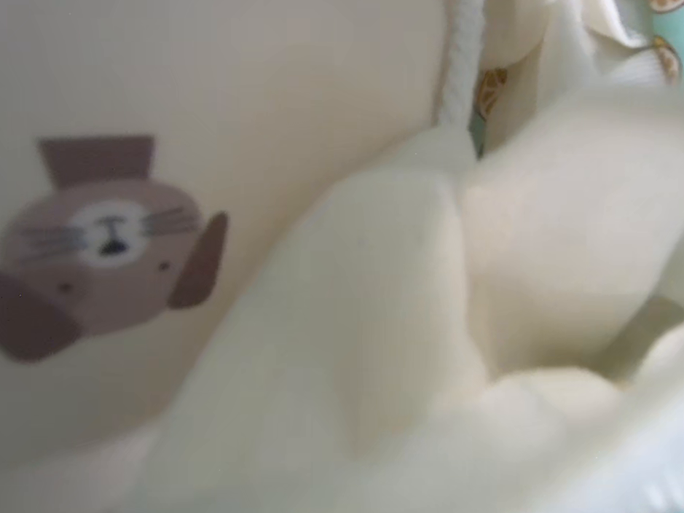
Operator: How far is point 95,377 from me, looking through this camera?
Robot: roughly 7.6 cm
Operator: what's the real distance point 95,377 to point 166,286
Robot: roughly 1.4 cm
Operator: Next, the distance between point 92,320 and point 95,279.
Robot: roughly 0.6 cm
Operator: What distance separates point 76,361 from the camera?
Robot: roughly 7.4 cm
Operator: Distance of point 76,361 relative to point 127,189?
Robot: roughly 2.3 cm
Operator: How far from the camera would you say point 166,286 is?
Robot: roughly 7.5 cm
